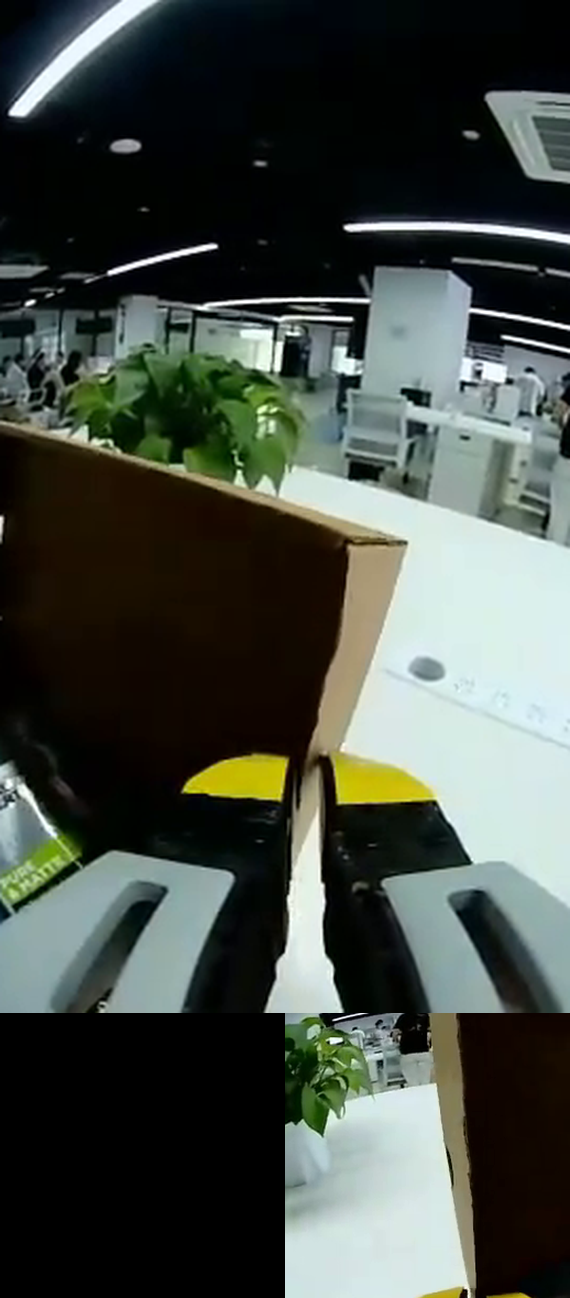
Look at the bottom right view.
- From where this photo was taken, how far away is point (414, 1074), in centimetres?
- 272.6 centimetres.
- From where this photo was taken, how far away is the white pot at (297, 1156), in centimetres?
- 38.9 centimetres.
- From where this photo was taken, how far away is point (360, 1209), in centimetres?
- 33.6 centimetres.
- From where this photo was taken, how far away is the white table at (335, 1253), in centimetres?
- 26.8 centimetres.
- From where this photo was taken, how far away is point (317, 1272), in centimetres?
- 24.4 centimetres.
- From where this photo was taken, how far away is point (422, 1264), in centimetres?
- 24.0 centimetres.
